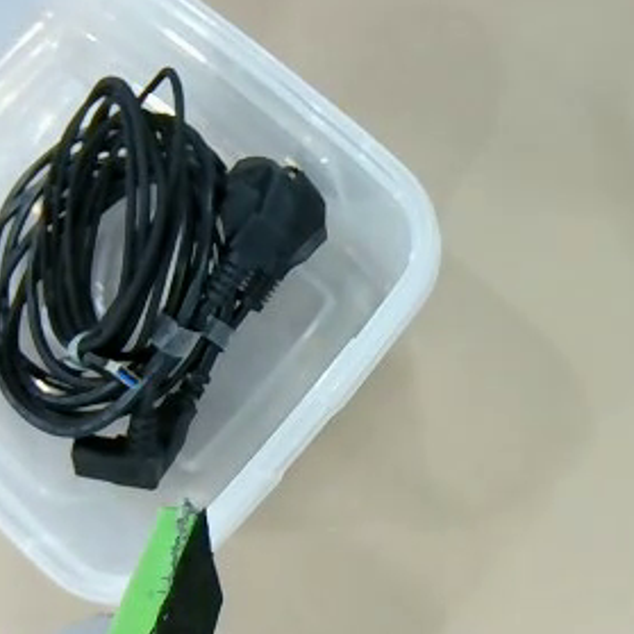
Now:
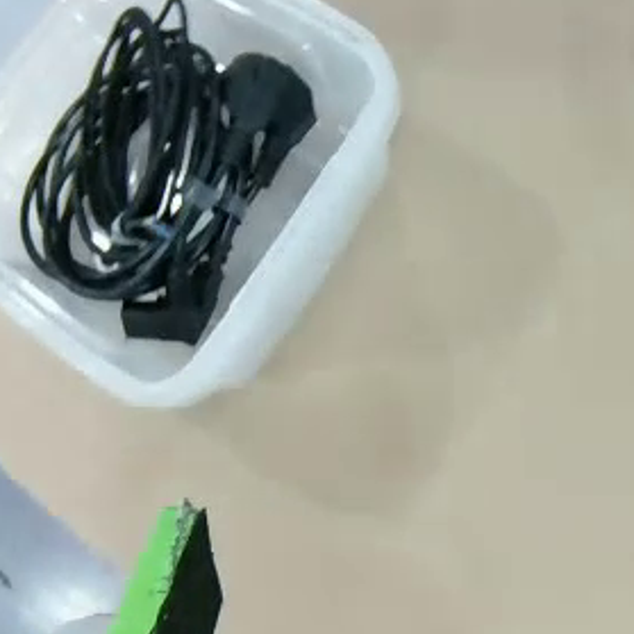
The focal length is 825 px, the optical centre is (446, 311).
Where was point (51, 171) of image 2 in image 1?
[4, 242]
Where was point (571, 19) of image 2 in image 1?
out of view
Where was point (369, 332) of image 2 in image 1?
[357, 498]
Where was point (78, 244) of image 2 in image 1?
[27, 341]
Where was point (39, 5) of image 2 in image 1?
[12, 28]
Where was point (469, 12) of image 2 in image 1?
[519, 120]
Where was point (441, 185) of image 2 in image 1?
[462, 333]
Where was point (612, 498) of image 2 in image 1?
out of view
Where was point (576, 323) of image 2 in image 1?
[596, 518]
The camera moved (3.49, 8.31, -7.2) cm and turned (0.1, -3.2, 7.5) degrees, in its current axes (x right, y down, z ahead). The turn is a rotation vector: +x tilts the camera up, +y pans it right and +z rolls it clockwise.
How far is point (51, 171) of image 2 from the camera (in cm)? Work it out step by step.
In image 1: (4, 242)
Lens distortion: too large to triangulate
Depth by eye ≈ 48.4 cm
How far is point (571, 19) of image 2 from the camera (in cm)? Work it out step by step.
In image 1: out of view, so can't triangulate
Depth by eye ≈ 49.7 cm
